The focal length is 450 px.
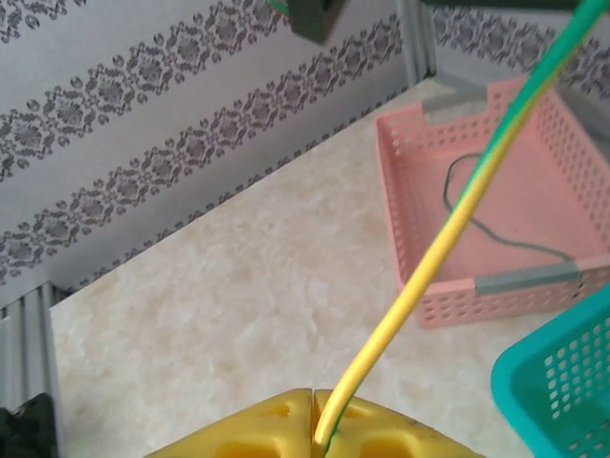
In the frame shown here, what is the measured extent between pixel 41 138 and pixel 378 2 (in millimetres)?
540

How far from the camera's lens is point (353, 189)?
24.67 inches

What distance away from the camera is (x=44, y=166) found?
2.017ft

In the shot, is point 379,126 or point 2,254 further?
point 2,254

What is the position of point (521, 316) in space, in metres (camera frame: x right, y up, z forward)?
(0.209, -0.084, 0.422)

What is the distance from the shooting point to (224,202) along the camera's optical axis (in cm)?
70.2

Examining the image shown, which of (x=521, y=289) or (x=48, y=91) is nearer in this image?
(x=521, y=289)

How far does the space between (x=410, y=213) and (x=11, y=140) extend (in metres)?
0.517

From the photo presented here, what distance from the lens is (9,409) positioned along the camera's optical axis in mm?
539

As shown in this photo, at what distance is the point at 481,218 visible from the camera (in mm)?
517

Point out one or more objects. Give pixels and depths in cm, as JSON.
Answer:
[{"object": "pink basket", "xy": [585, 196], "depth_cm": 45.8}]

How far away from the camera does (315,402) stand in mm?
83

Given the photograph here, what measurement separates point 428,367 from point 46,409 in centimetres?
43.5

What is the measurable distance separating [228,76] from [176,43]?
0.087 metres

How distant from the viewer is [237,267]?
1.938 feet

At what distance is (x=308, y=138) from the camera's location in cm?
79.3

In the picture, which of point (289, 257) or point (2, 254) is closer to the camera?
point (289, 257)

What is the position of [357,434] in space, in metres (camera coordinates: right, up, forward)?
(0.008, -0.033, 0.070)
